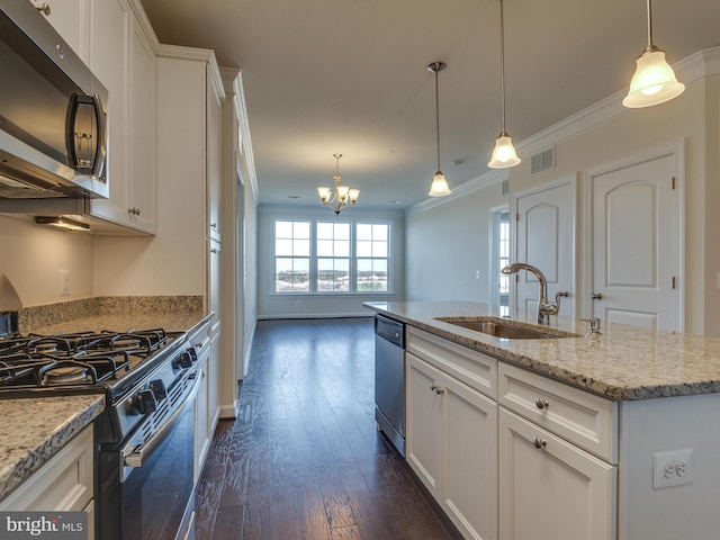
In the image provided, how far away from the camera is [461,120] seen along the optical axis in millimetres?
3668

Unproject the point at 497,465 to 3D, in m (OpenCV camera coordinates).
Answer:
(0.47, 0.67, 1.32)

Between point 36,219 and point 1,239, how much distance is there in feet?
0.68

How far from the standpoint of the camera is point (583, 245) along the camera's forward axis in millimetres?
3645

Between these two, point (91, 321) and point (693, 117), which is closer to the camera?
point (91, 321)

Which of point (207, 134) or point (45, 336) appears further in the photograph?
point (207, 134)

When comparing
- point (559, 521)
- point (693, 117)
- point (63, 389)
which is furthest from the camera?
point (693, 117)

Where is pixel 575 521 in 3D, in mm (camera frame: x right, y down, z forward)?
(563, 657, 1003)

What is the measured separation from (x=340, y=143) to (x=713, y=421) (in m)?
4.00

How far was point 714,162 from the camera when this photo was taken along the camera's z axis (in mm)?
2602

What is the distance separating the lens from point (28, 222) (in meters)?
1.62

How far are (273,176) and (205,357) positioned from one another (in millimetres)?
4238

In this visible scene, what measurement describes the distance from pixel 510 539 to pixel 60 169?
179 cm

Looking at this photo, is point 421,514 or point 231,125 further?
point 231,125

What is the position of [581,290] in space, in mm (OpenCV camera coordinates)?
(2109, 199, 3662)

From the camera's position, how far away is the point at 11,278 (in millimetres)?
1516

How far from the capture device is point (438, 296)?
24.9 ft

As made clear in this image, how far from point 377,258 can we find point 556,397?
8.24 m

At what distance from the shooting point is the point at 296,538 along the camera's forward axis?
166 centimetres

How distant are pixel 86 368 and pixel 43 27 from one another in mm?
895

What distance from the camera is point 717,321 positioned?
102 inches

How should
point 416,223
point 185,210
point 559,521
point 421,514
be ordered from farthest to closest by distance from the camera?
point 416,223
point 185,210
point 421,514
point 559,521

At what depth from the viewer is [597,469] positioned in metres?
0.92
